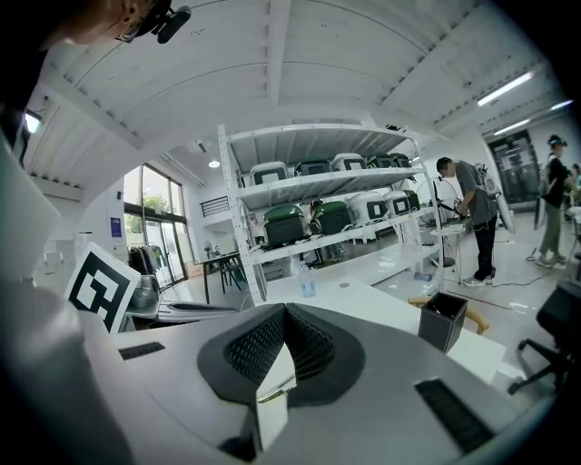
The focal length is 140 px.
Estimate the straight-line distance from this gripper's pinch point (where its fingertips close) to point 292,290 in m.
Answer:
0.834

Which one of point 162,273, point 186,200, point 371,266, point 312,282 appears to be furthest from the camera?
point 186,200

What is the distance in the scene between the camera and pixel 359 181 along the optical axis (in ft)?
3.729

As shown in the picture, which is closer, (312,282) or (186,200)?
(312,282)

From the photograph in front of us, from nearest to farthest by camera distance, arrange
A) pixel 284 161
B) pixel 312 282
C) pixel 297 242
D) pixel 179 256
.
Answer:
pixel 312 282, pixel 297 242, pixel 284 161, pixel 179 256

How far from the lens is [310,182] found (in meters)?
0.842

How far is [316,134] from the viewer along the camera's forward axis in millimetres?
954

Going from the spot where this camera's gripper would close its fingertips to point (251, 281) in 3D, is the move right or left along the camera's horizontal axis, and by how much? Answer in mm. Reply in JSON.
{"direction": "left", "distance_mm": 212}

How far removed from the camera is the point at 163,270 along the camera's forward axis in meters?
3.236

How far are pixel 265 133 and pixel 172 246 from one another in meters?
5.052

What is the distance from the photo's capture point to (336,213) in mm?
1002

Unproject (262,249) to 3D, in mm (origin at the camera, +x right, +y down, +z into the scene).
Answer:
(-177, 98, 978)

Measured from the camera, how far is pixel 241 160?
108.9 centimetres

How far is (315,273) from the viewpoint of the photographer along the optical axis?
1307 mm

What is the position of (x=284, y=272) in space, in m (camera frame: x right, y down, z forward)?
(-0.055, 0.764, 2.827)

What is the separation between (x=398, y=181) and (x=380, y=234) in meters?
2.738

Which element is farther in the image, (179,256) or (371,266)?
(179,256)

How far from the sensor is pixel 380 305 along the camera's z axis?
0.431 m

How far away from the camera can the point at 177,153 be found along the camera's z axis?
340.4 centimetres

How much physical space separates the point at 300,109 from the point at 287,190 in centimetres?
136.4

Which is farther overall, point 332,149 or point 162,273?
point 162,273

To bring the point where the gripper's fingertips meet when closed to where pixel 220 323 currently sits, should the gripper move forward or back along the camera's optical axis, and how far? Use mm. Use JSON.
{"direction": "back", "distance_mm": 39}

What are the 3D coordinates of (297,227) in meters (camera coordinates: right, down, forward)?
(0.070, -0.057, 0.942)

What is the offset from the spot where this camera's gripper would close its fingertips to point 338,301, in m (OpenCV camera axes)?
(0.240, 0.246, 0.464)

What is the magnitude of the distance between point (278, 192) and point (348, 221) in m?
0.583

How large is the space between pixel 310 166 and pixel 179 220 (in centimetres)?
556.8

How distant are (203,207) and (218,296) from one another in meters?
4.406
